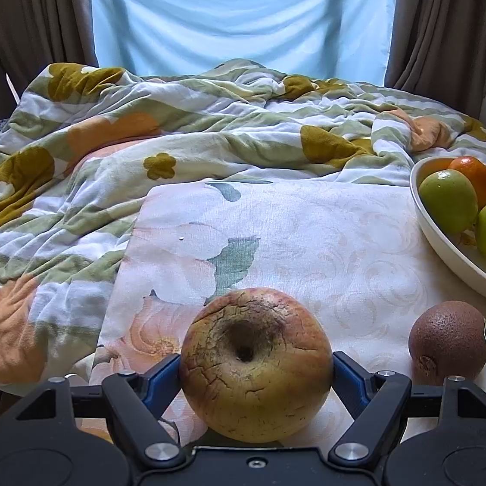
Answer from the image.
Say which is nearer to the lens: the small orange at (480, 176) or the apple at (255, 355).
The apple
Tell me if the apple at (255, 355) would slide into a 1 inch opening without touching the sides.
No
